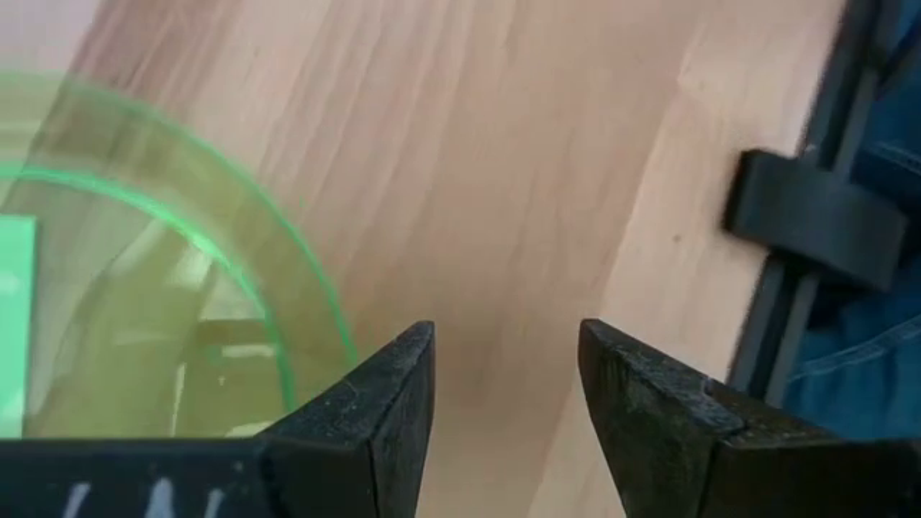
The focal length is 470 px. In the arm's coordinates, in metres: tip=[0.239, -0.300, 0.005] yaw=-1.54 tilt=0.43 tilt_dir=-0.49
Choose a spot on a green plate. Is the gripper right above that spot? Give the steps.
Green plate: at (130, 274)
Where the gripper would land: (491, 337)
Error right in the image ~ -0.085 m
Error up in the image ~ 0.018 m
Image right, in the arm's axes = (cos(yaw), sin(yaw)) = (cos(-1.54), sin(-1.54)) = (0.031, -1.000)
Image up, in the arm's axes = (-sin(yaw), cos(yaw)) = (1.000, 0.031)
Move = error right * image right + error up * image up = -0.085 * (0.031, -1.000) + 0.018 * (1.000, 0.031) = (0.015, 0.086) m
Target = tip + move = (0.239, -0.300) + (0.015, 0.086) = (0.254, -0.214) m
Distance to move = sqrt(0.015**2 + 0.086**2) = 0.087 m
Lined up (within 0.02 m)? 0.087 >= 0.02, so no
